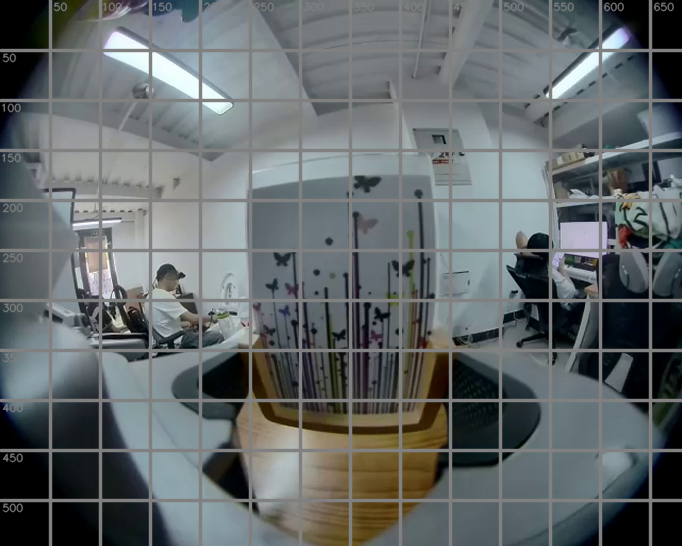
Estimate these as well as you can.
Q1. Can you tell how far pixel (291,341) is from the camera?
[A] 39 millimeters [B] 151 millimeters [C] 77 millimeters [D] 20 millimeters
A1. [C]

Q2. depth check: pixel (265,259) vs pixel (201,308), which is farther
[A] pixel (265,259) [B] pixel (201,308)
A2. [B]

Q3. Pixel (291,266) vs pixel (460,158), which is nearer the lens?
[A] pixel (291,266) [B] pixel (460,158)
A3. [A]

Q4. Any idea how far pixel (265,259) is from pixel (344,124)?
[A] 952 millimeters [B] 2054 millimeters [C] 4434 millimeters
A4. [B]

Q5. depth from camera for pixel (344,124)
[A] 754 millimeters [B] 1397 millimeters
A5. [B]

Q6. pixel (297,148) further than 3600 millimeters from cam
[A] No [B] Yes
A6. [A]

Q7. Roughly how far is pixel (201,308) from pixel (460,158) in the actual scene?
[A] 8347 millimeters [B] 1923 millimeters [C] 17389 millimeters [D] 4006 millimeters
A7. [D]

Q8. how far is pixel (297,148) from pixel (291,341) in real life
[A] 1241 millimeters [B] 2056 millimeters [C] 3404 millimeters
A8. [B]

